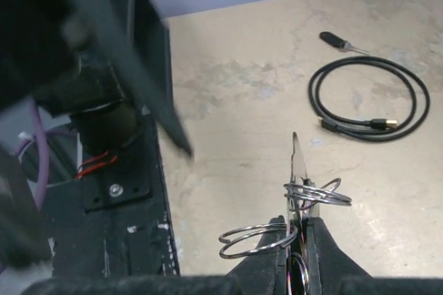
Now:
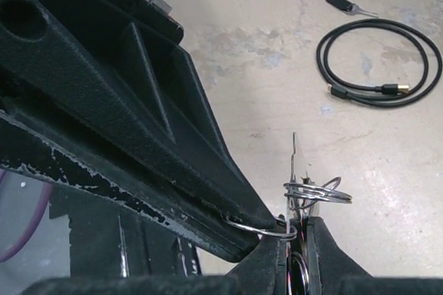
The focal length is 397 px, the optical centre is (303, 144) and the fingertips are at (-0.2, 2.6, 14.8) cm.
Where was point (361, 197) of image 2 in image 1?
[348, 229]
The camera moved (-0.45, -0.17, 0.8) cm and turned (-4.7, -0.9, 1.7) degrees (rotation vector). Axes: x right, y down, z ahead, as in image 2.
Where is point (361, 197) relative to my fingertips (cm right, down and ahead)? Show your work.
In image 1: (348, 229)
Lens distortion: small
With the camera's turn undone = (348, 229) rotated by (4.7, 0.9, -1.7) degrees = (356, 194)
Disparity in x = 356 - 361 = -5 px, too small to triangulate
Depth: about 40.4 cm
Right of the camera = (x - centre x) * depth / focal length = (361 - 303) * 40.4 / 397 = 5.9 cm
Down from the camera = (y - centre y) * depth / focal length = (197 - 144) * 40.4 / 397 = 5.4 cm
Offset = (right, down, depth) - fingertips = (5.9, 5.4, 40.4) - (-0.2, 2.6, 14.8) = (6.1, 2.8, 25.6) cm
Between the fingers? no
